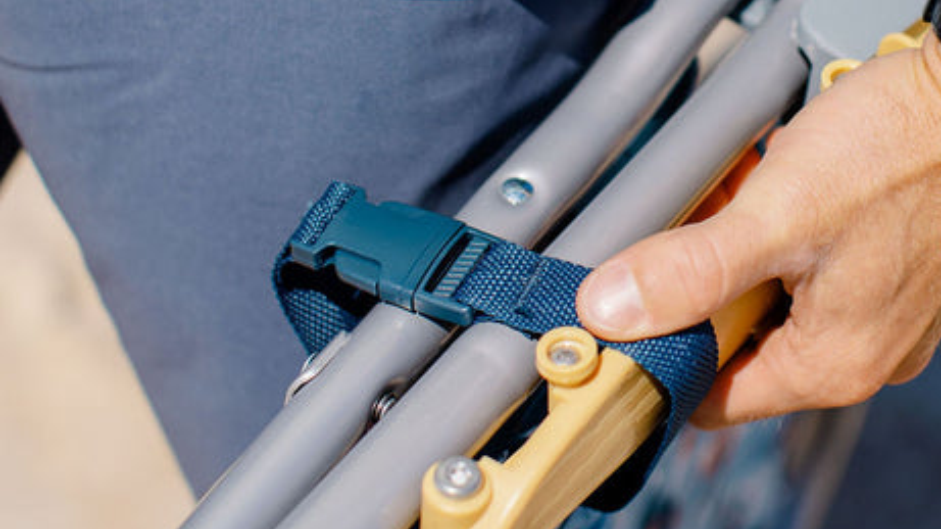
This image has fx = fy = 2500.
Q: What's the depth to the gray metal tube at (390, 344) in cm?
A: 74 cm
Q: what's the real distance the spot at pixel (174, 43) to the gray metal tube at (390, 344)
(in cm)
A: 14 cm
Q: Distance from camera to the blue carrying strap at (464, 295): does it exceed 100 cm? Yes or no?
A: no
